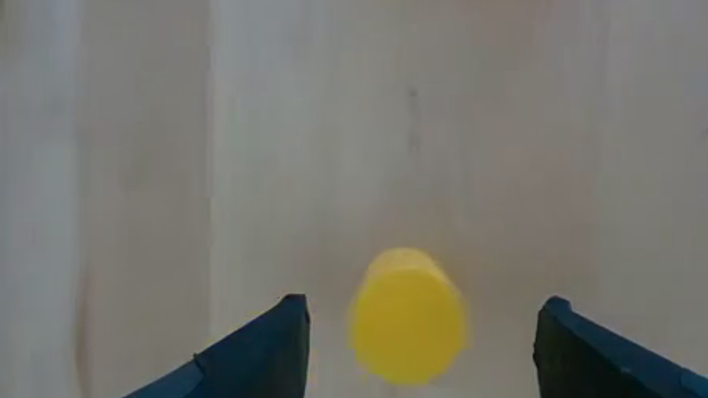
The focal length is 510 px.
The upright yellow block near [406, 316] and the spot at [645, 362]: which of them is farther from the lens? upright yellow block near [406, 316]
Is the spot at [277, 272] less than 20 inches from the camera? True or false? true
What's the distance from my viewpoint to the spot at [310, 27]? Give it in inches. 7.4
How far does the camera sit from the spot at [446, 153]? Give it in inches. 7.2
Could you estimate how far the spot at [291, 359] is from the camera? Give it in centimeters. 8.7
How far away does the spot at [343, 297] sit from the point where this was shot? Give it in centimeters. 18.3
